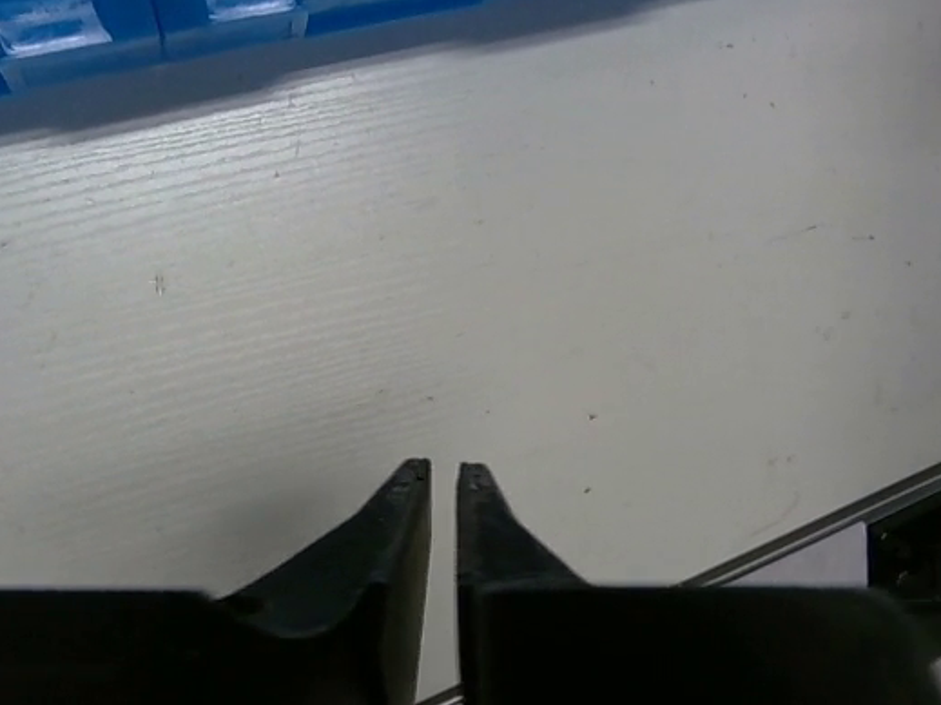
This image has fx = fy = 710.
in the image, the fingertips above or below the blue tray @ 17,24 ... Below
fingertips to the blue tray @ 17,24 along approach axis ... 10.7 cm
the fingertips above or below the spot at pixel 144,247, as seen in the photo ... Below
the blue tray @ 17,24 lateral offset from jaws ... Left 11.2 cm
